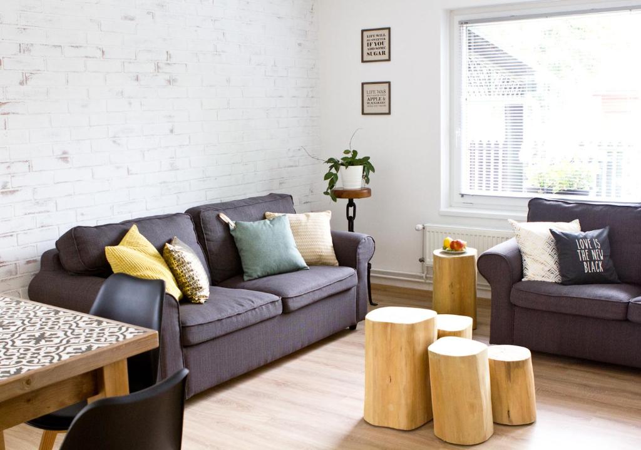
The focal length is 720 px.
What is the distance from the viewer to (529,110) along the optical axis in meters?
5.27

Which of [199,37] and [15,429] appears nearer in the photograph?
[15,429]

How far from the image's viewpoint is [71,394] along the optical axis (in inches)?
84.6

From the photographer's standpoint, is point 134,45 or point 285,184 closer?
point 134,45

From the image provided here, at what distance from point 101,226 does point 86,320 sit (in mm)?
1596

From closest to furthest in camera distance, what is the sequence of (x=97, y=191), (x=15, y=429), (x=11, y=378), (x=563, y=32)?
(x=11, y=378), (x=15, y=429), (x=97, y=191), (x=563, y=32)

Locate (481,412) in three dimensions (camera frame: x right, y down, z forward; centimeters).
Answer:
(71, 82, 316)

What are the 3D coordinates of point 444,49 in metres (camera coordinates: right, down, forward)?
(0.95, -1.34, 5.49)

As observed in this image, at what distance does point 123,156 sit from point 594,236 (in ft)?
9.50

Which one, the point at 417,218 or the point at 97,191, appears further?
the point at 417,218

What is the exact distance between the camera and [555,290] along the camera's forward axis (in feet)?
13.4

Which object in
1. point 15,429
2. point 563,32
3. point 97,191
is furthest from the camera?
point 563,32

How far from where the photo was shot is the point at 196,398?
12.4 feet

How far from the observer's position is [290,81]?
5809 mm

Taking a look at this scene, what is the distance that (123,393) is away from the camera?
2.26m

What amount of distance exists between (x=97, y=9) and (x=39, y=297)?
5.60 ft

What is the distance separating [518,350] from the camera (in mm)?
3469

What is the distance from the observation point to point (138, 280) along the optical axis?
2764 millimetres

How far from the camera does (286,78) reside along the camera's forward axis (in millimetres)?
5758

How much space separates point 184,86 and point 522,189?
102 inches

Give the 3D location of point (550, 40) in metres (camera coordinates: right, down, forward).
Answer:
(1.64, -1.31, 5.11)

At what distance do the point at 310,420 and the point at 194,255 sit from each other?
3.95ft

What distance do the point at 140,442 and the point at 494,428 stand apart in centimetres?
202
